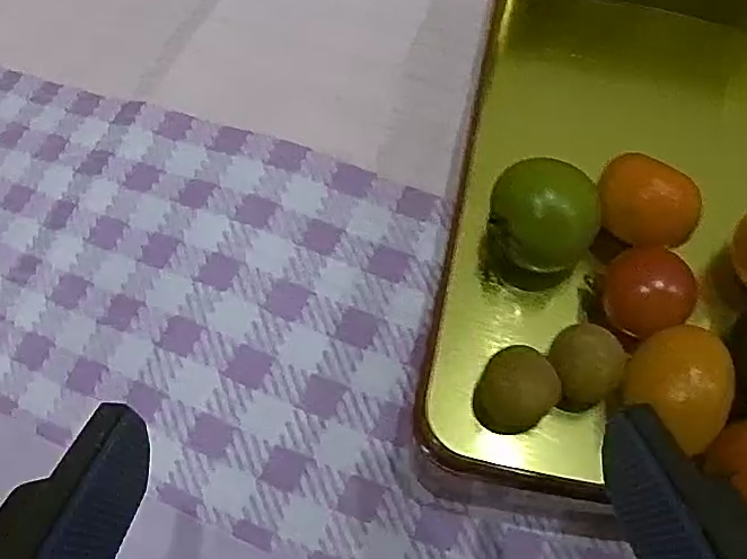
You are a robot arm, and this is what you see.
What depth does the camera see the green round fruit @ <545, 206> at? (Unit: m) 0.216
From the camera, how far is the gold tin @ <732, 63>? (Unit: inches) 11.3
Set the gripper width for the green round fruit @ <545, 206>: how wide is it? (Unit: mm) 35
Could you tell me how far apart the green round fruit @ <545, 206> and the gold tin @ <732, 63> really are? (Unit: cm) 15.1
